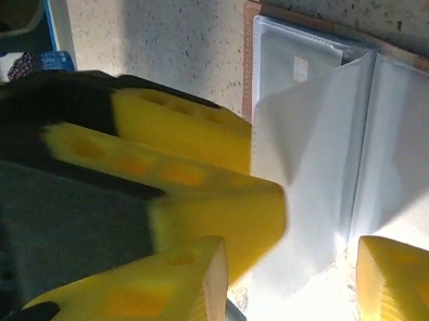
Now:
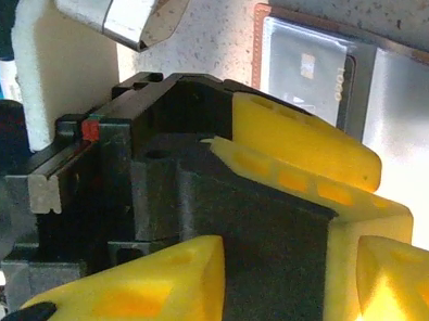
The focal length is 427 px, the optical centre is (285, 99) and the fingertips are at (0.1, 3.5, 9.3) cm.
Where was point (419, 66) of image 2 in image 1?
[424, 75]
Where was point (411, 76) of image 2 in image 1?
[414, 86]
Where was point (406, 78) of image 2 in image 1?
[410, 88]
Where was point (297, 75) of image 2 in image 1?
[289, 79]
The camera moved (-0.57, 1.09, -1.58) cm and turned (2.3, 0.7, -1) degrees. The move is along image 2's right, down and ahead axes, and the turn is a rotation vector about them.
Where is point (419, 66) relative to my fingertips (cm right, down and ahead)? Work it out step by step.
Same point in image 1: (424, 75)
Lens distortion: small
Corrected for the turn = (424, 75) rotated by (-2.3, -0.7, 1) degrees = (418, 95)
Parallax in y = 95 − 66 = 29 px
Pixels from centre = 95 − 99 = -4 px
Depth = (focal length × move down − pixels from centre × move ahead) / parallax = (427 × 1.09 − (-4) × (-1.58)) / 29 = (465.43 − 6.32) / 29 = 459.11 / 29 = 15.8 cm
Right of the camera = (x − centre x) × depth / focal length = (419 − 285) × 15.8 / 427 = 5.0 cm
Down from the camera = (y − centre y) × depth / focal length = (66 − 99) × 15.8 / 427 = -1.2 cm
Offset = (right, down, depth) − fingertips = (5.0, -1.2, 15.8) − (0.1, 3.5, 9.3) = (4.9, -4.7, 6.5) cm
Between the fingers? no
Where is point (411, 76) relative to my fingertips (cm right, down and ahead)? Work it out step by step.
Same point in image 1: (414, 86)
Lens distortion: small
Corrected for the turn = (414, 86) rotated by (-2.3, -0.7, 1) degrees = (408, 105)
Parallax in y = 105 − 76 = 29 px
Pixels from centre = 105 − 99 = 6 px
Depth = (focal length × move down − pixels from centre × move ahead) / parallax = (427 × 1.09 − 6 × (-1.58)) / 29 = (465.43 − (-9.48)) / 29 = 474.91 / 29 = 16.4 cm
Right of the camera = (x − centre x) × depth / focal length = (411 − 285) × 16.4 / 427 = 4.8 cm
Down from the camera = (y − centre y) × depth / focal length = (76 − 99) × 16.4 / 427 = -0.9 cm
Offset = (right, down, depth) − fingertips = (4.8, -0.9, 16.4) − (0.1, 3.5, 9.3) = (4.7, -4.4, 7.1) cm
Between the fingers? no
